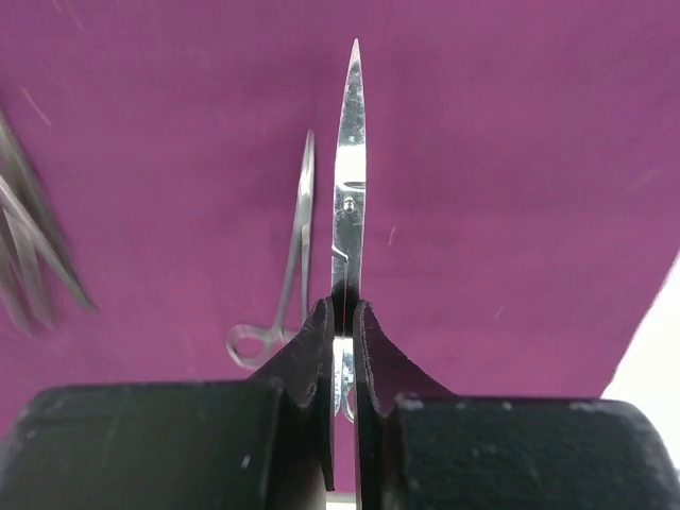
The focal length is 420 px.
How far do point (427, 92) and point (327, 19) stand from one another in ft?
0.15

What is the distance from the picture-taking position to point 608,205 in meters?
0.19

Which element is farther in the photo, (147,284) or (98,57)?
(147,284)

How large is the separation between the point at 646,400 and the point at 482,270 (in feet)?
0.51

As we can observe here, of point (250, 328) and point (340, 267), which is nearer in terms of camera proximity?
point (340, 267)

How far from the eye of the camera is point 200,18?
0.15 metres

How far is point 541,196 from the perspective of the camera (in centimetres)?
18.8

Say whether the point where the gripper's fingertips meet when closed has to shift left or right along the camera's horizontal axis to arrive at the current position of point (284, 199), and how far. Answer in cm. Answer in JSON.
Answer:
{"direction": "left", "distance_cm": 2.8}

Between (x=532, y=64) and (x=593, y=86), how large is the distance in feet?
0.09

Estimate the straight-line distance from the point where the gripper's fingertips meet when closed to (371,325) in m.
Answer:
0.03

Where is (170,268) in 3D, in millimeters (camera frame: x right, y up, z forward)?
(-92, -3, 215)

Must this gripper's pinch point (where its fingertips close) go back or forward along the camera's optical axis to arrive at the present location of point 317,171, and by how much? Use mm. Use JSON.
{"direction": "forward", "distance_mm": 36}

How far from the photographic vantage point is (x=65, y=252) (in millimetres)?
211

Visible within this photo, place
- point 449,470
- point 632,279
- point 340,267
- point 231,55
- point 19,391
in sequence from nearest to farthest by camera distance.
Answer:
point 449,470
point 340,267
point 231,55
point 632,279
point 19,391

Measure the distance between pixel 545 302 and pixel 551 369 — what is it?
5.3 centimetres

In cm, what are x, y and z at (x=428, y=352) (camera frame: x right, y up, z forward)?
(4.6, -5.2, 24.2)

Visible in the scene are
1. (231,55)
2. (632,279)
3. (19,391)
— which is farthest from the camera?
(19,391)

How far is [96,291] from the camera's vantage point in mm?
225

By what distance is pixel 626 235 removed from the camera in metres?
0.20

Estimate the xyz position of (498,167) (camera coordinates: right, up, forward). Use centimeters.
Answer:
(6.5, 4.1, 18.1)

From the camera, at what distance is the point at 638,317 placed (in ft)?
0.74

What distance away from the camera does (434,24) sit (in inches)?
6.03

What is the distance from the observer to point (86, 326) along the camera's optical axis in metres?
0.24

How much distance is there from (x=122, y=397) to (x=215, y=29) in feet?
0.53

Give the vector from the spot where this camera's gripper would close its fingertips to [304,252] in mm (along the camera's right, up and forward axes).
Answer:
(-20, 22, 57)

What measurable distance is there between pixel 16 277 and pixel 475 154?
24.2cm

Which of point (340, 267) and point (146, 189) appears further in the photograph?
point (146, 189)
